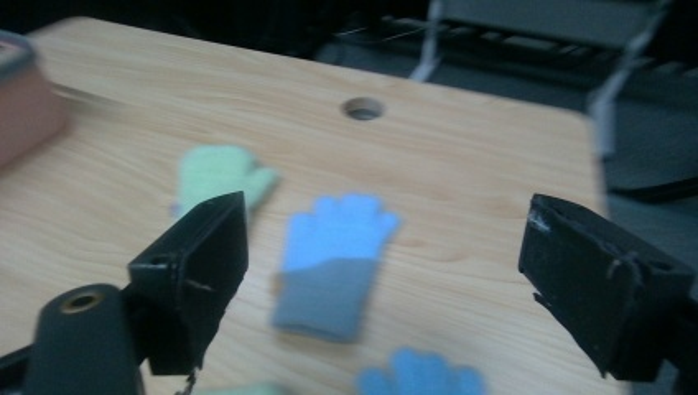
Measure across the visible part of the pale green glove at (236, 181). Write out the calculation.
True span ≈ 8.2 cm
Opposite edges: (180, 181), (275, 181)
Span in the image = 275 - 180 = 95 px
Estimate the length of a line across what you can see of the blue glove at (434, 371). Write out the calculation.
True span ≈ 7.1 cm
Opposite edges: (361, 371), (478, 371)
Span in the image = 478 - 361 = 117 px
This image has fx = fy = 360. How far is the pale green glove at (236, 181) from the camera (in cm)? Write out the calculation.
Distance = focal length · true span / span in the image = 360 · 8.2 / 95 = 31.1 cm
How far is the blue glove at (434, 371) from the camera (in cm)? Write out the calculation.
Distance = focal length · true span / span in the image = 360 · 7.1 / 117 = 21.8 cm
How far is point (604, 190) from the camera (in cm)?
120.1
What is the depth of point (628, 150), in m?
1.35
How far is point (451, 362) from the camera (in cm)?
22.5
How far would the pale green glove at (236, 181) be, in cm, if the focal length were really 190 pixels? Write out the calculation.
Distance = focal length · true span / span in the image = 190 · 8.2 / 95 = 16.4 cm
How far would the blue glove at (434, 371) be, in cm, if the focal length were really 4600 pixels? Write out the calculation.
Distance = focal length · true span / span in the image = 4600 · 7.1 / 117 = 279.1 cm
